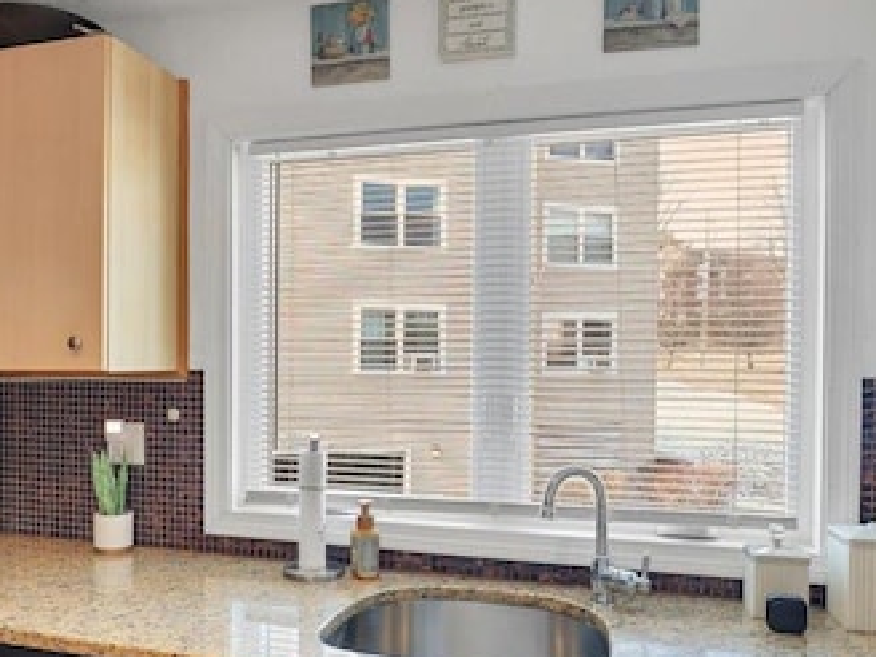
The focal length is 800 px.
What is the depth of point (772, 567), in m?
1.644
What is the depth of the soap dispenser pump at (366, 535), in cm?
195.3
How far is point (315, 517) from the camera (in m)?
1.958
